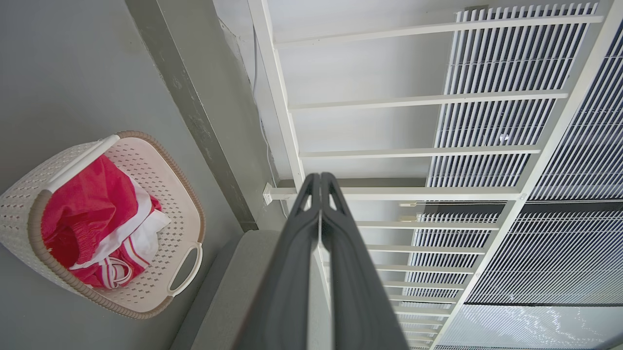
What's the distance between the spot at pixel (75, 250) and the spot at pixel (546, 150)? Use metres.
Around 1.149 m
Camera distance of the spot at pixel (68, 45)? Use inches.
Around 14.7 in
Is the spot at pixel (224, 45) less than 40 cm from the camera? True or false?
False
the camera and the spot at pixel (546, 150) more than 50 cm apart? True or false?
True
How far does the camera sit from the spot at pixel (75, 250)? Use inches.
Around 13.1 in
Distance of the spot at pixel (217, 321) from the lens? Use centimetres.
Around 53.9 cm
